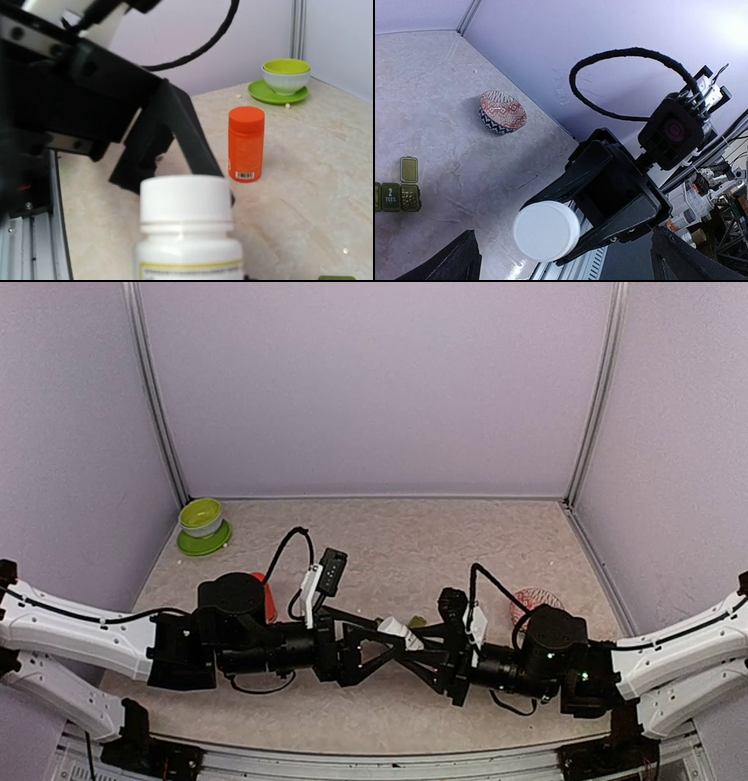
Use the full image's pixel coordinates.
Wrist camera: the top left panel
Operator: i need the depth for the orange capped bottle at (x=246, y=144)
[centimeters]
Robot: around 41.1 cm
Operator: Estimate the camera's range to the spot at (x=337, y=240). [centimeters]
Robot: around 33.6 cm
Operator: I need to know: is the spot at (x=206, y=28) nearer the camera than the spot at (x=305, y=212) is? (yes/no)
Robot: no
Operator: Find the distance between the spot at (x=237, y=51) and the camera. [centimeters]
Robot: around 81.7 cm
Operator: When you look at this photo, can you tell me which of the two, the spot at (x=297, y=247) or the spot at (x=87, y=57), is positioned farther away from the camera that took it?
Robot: the spot at (x=297, y=247)
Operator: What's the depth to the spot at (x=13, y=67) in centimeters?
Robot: around 11.6 cm
